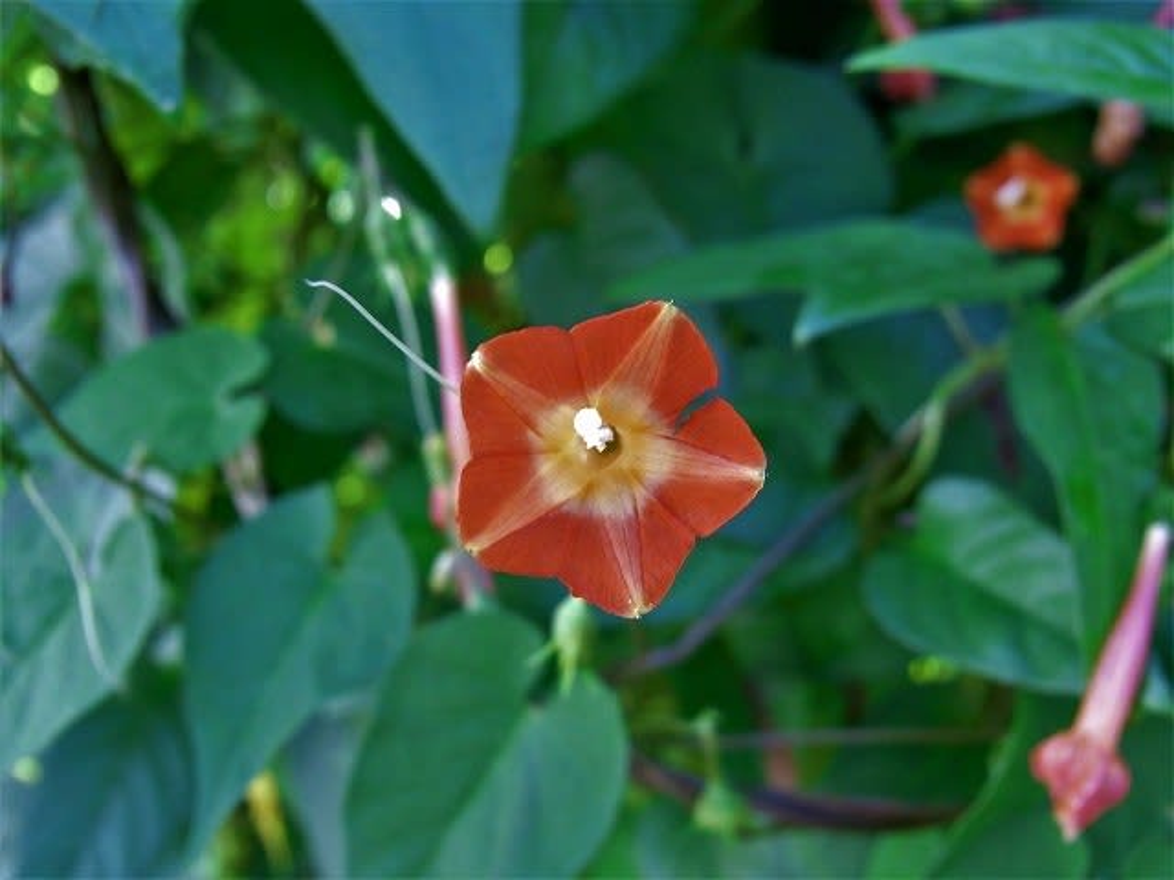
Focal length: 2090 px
Input: For the large green leaf located at (844, 272) and the red-orange flower located at (600, 453), whose distance to the camera is larger?
Output: The large green leaf.
Input: How far does the slender flower tube located at (1105, 708) extend at its longest?
Output: 3cm.
Input: How wide is the red-orange flower located at (600, 453), so I know how far to open the claw?
Output: 2cm.
